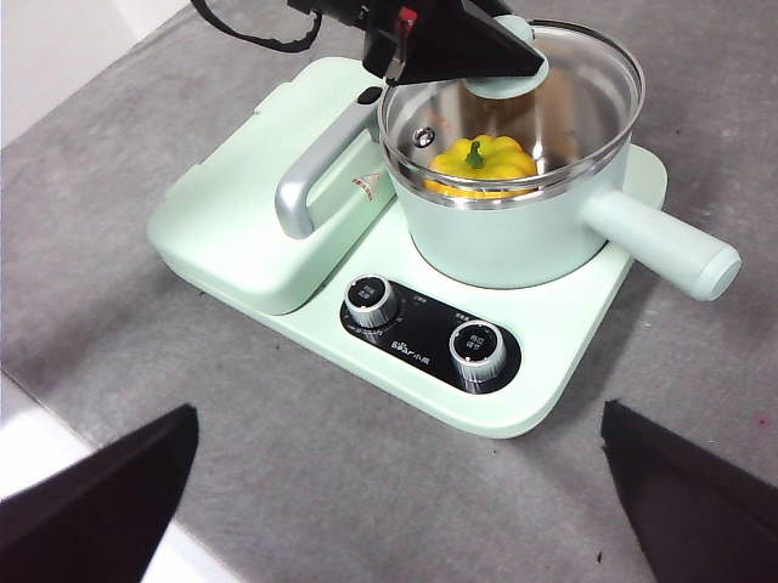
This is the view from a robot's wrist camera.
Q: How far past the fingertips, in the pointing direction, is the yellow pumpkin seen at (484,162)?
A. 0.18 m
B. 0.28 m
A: B.
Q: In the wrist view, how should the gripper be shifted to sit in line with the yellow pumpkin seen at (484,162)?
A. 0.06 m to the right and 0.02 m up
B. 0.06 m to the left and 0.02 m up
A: A.
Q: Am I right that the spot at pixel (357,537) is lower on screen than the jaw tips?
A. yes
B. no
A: A.
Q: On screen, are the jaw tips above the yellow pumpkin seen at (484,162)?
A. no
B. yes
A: A.
